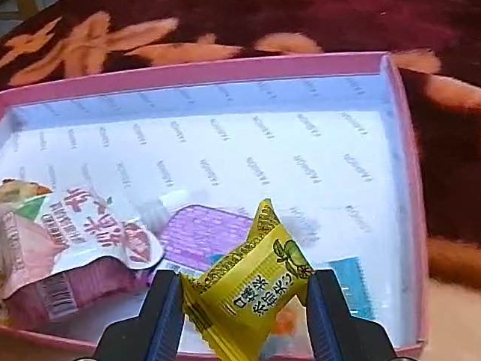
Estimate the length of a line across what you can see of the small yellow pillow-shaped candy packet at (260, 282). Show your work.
Actual size ≈ 3.7 cm
Edges: (201, 336), (299, 248)
Size in pixels = √((299 - 201)² + (336 - 248)²) = 132 px
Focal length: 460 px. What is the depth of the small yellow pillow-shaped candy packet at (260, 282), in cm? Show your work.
Depth = focal length · actual size / size in pixels = 460 · 3.7 / 132 = 12.9 cm
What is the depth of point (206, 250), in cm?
19.5
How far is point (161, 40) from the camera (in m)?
0.38
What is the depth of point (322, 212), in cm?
22.1
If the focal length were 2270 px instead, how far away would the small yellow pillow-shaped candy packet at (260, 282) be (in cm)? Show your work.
Depth = focal length · actual size / size in pixels = 2270 · 3.7 / 132 = 63.6 cm
